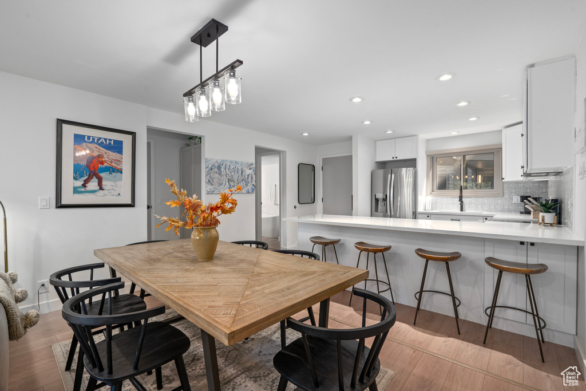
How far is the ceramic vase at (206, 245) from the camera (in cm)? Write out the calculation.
Edge pixels: (204, 227), (204, 260)
True size: about 22.5 cm
Size in pixels = 260 - 227 = 33 px
Focal length: about 280 px
Depth = focal length * true size / size in pixels = 280 * 22.5 / 33 = 190.9 cm
